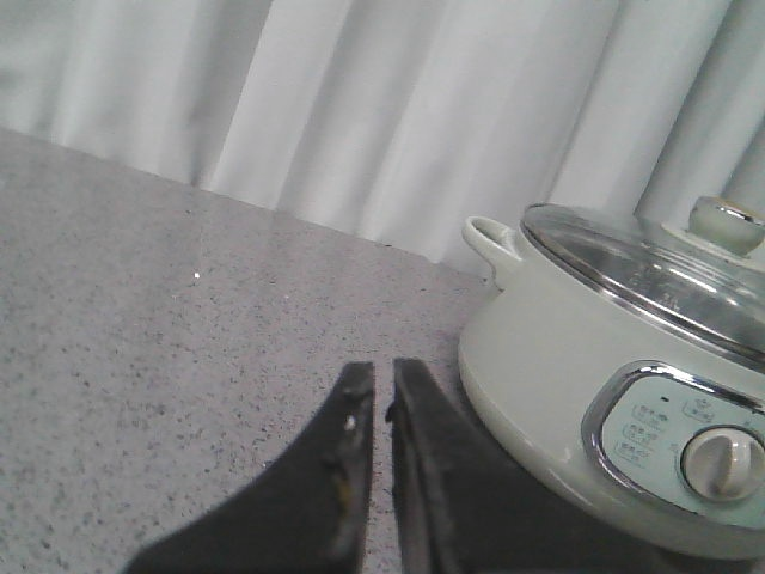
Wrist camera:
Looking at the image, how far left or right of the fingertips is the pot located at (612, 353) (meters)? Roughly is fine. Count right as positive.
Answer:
0.13
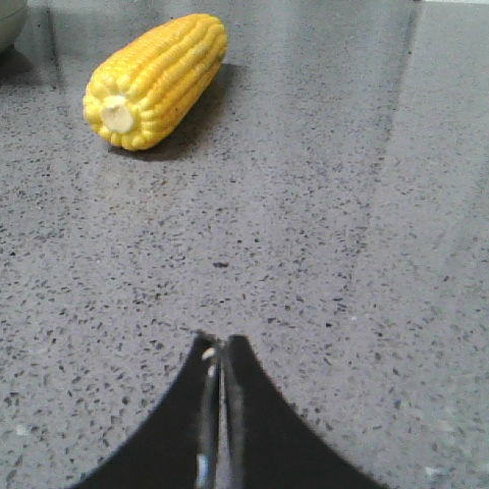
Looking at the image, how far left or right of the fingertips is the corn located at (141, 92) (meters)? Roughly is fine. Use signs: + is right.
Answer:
-0.04
